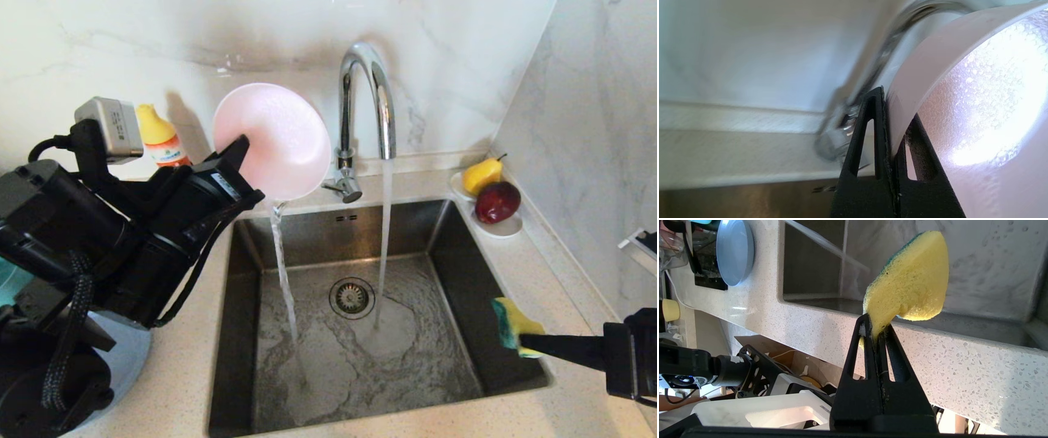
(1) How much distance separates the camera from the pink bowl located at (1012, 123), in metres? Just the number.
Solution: 0.176
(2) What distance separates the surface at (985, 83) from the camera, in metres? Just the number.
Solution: 0.161
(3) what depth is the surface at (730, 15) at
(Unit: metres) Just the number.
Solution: 0.345
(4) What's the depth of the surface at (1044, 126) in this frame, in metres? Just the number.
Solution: 0.172
